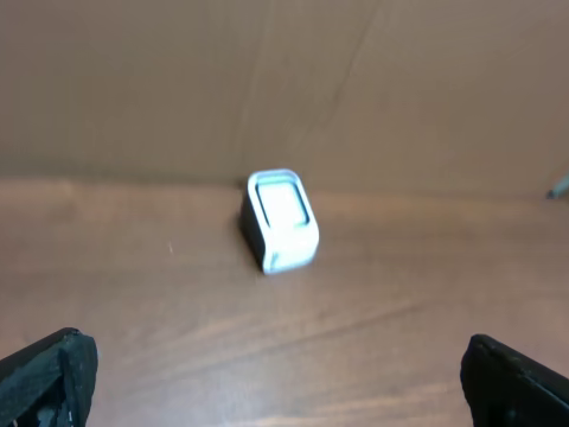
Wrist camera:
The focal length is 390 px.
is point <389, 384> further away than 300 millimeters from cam yes
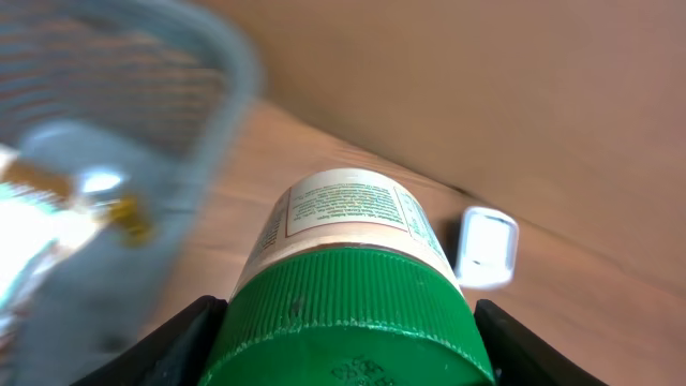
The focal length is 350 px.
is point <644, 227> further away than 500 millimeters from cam yes
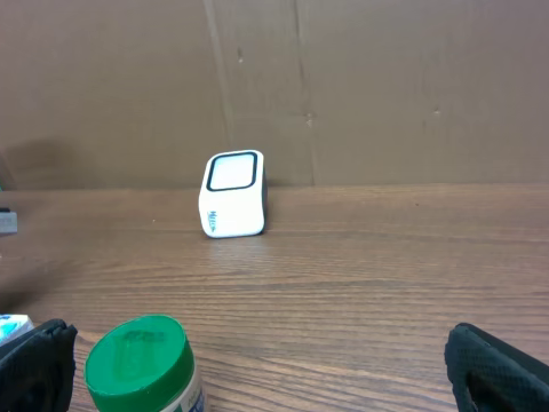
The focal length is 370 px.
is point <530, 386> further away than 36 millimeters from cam yes
